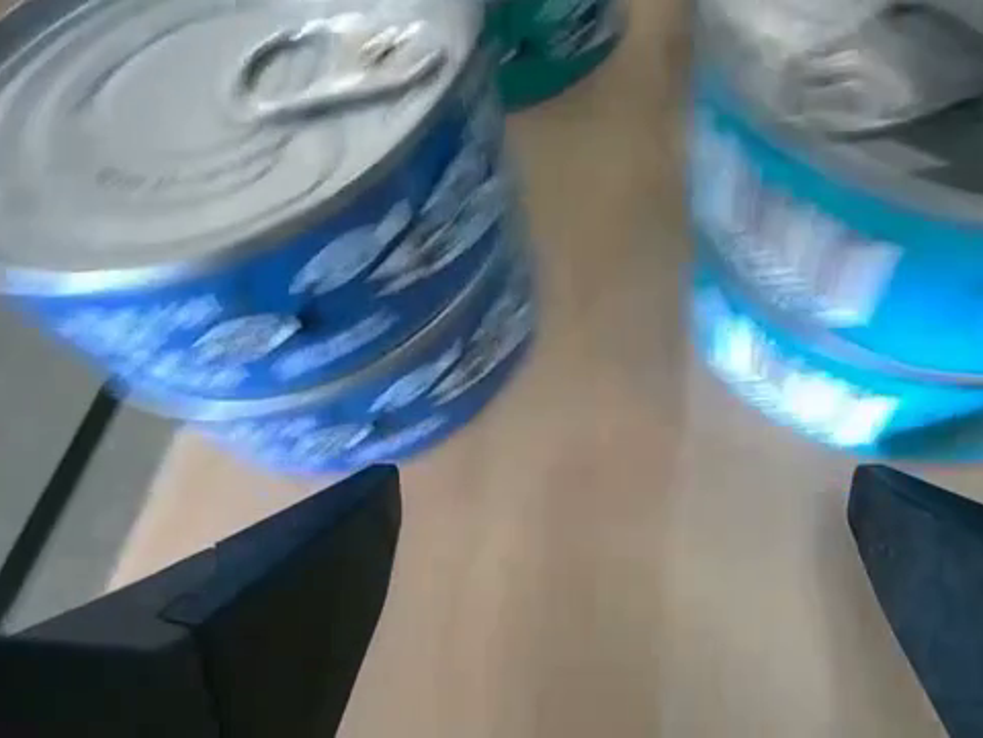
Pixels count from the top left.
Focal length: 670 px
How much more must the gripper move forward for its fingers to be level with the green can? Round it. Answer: 0.09 metres
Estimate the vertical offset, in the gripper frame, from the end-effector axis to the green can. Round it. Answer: up by 0.08 metres
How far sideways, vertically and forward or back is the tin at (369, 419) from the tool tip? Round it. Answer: left by 0.04 metres, up by 0.01 metres and forward by 0.01 metres
